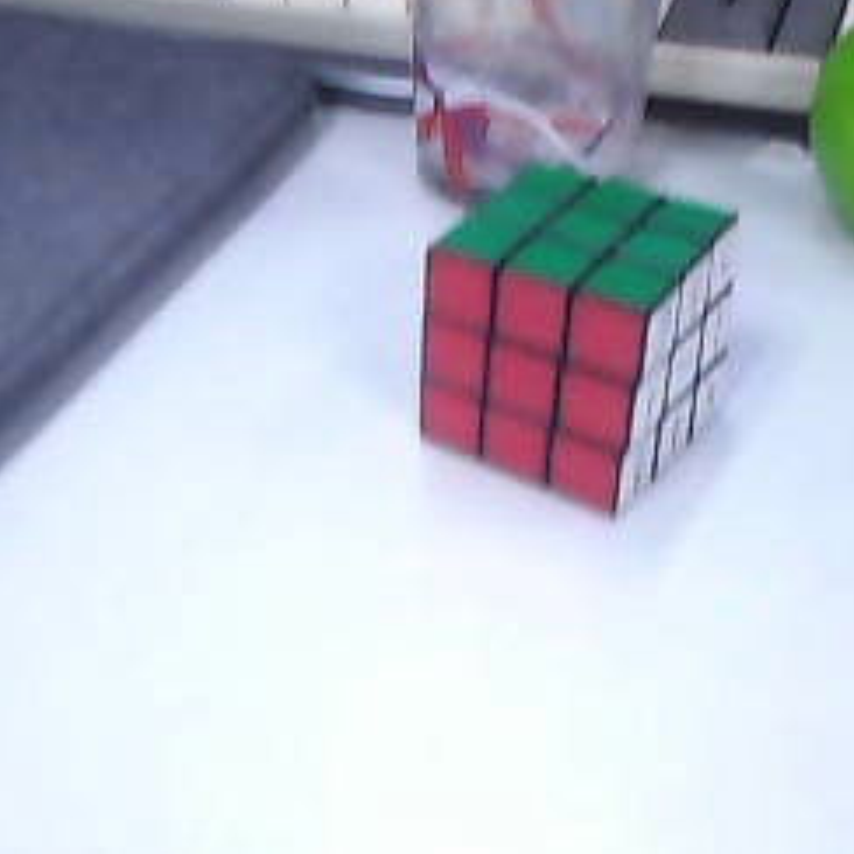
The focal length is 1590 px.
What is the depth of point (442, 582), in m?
0.349
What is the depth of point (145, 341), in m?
0.434
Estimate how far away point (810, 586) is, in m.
0.349
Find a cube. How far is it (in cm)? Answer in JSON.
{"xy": [575, 292], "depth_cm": 34.9}
